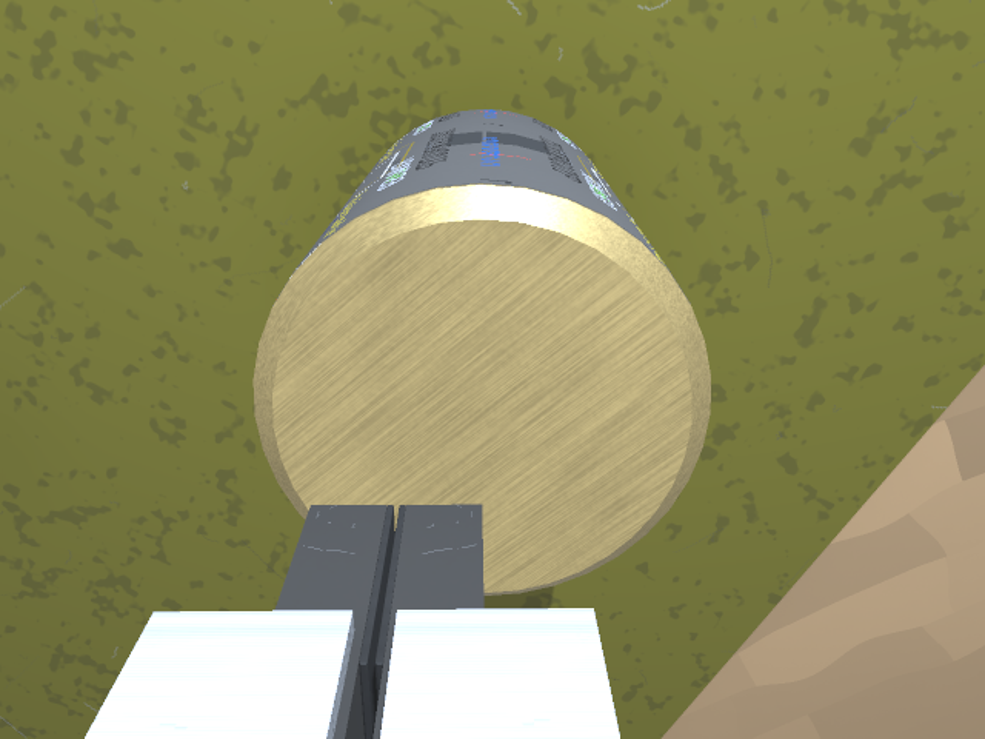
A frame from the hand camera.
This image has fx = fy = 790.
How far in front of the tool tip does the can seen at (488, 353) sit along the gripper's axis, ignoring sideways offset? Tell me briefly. 1.0 inches forward.
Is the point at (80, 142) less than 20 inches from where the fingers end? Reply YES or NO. YES
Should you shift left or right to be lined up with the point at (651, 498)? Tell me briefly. Right for the point at (651, 498).
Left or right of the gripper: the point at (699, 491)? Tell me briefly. From what I can see, right.
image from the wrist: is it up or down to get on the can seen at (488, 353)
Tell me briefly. Up from the camera's view.
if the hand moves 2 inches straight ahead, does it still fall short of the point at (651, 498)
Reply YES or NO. NO
